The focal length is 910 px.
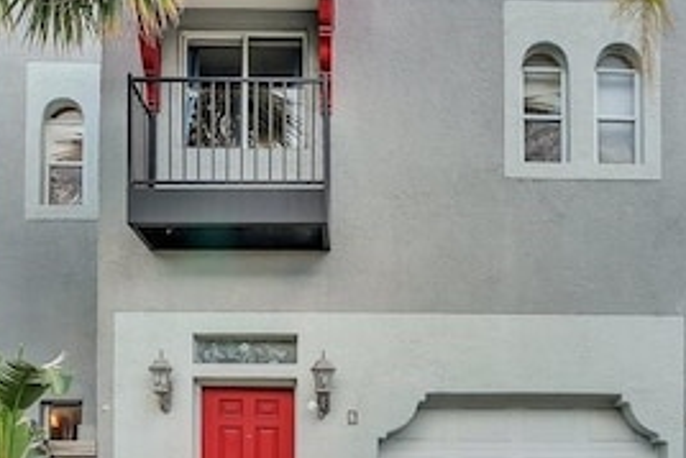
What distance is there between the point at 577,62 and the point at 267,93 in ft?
10.3

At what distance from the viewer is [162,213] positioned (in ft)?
28.6

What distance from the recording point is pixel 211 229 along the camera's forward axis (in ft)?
28.9

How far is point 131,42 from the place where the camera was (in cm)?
933

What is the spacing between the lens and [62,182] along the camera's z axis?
11.1 metres

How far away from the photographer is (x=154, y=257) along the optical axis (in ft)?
30.0

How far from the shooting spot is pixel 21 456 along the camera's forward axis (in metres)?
8.03

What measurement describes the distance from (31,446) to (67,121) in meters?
4.31

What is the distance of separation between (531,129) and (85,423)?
19.8ft

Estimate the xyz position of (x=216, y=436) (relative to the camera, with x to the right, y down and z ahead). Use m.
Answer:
(-1.24, 2.07, 9.01)

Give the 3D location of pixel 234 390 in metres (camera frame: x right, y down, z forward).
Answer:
(-1.06, 1.62, 9.06)

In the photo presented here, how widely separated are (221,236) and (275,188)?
72 cm

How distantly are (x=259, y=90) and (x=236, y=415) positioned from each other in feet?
10.8

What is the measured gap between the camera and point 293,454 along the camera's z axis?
8.89 meters

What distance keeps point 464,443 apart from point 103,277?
3.92m

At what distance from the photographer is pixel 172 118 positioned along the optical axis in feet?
31.2

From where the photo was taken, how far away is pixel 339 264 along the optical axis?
898 cm

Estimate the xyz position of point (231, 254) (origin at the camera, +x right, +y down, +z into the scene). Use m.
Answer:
(-1.07, 0.27, 9.09)
